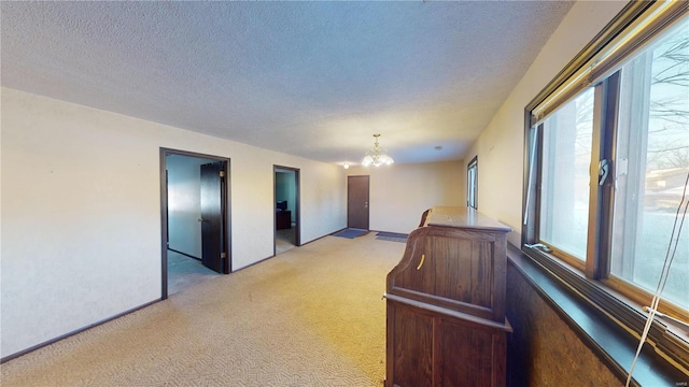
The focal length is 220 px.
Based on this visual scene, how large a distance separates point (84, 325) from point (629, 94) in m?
4.26

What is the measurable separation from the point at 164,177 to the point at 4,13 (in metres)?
2.01

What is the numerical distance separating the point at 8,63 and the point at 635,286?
3531mm

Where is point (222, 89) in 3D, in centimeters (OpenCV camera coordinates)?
(-102, -87, 181)

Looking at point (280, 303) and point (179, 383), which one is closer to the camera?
point (179, 383)

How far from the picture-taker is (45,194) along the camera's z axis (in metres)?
1.96

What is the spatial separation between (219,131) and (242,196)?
1.22 metres

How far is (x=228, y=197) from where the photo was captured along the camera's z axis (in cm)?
361

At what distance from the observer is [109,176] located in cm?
234

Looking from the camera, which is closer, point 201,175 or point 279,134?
point 279,134

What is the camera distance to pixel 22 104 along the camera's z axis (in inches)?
72.3

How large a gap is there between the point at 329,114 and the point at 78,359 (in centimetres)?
311

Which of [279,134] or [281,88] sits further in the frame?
[279,134]

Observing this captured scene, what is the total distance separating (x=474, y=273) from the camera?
1.23 meters

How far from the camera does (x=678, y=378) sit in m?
0.55

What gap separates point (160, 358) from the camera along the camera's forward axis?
1.82 metres

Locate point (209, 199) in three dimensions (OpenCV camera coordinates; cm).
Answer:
(-238, 10, 382)

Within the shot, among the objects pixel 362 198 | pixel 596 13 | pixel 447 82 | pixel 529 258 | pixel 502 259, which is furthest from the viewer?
pixel 362 198

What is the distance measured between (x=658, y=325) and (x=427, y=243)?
31.6 inches

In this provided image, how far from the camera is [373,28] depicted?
1.13 m

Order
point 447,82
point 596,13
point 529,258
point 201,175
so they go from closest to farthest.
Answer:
1. point 596,13
2. point 529,258
3. point 447,82
4. point 201,175

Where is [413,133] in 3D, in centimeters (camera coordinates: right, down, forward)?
(100, -86, 313)

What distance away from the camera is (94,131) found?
222cm
